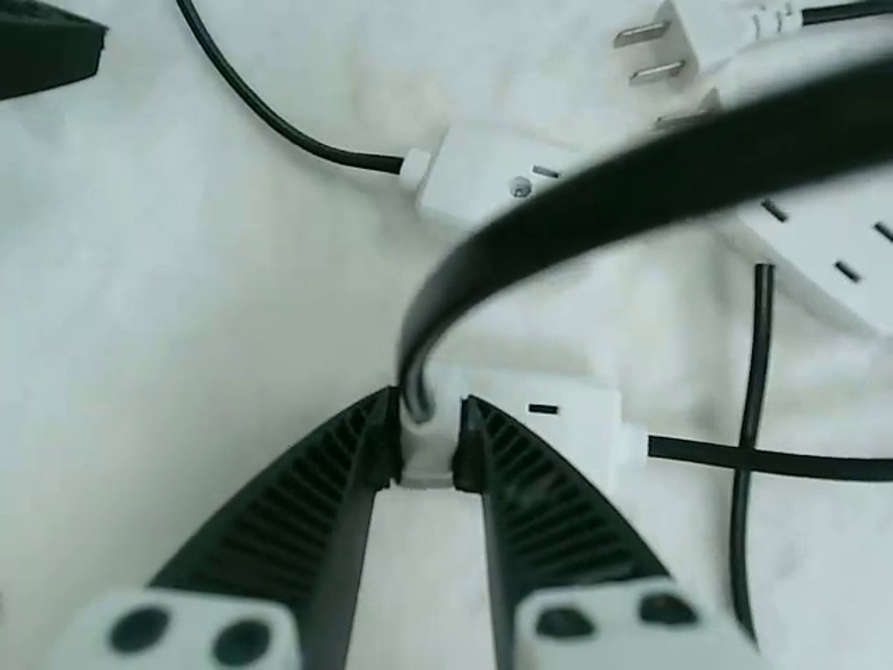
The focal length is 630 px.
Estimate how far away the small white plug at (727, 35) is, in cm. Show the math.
Real size ≈ 5.6 cm
Endpoints: (614, 45), (798, 30)
Apparent size = √((798 - 614)² + (45 - 30)²) = 185 px
Distance = focal length · real size / apparent size = 630 · 5.6 / 185 = 19.1 cm
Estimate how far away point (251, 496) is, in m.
0.10
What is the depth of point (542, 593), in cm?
8.0
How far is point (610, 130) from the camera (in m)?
0.19
